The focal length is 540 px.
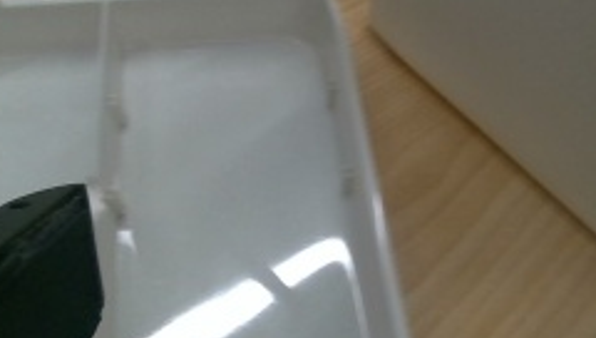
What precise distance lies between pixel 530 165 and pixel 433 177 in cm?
3.6

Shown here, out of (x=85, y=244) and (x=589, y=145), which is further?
(x=589, y=145)

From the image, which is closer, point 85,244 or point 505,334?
point 85,244

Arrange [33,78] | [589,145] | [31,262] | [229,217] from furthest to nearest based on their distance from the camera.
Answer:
[33,78], [229,217], [589,145], [31,262]

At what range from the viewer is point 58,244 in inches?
2.95

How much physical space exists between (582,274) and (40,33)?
0.733 feet

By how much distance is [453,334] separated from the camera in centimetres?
17.0

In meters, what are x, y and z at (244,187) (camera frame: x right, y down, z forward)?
(-0.019, 0.007, 0.195)

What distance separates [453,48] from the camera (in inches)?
7.66

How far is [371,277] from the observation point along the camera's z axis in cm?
17.8

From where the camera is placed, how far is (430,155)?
20.4 cm

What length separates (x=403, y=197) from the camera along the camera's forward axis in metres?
0.20

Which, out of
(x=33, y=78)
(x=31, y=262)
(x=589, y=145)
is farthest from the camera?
(x=33, y=78)

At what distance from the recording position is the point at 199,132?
0.678ft

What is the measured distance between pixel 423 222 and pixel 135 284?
10.1 centimetres

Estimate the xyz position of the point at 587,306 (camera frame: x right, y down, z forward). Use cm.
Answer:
(9.9, 4.7, 17.5)

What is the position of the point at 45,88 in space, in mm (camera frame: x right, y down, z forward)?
(-97, -31, 216)

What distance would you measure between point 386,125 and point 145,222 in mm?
97

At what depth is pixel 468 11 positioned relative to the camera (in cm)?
17.9

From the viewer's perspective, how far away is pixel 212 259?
7.14 inches

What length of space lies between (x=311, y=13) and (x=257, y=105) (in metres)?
0.04

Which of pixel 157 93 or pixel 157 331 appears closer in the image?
pixel 157 331

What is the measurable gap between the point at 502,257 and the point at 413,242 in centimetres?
3.2
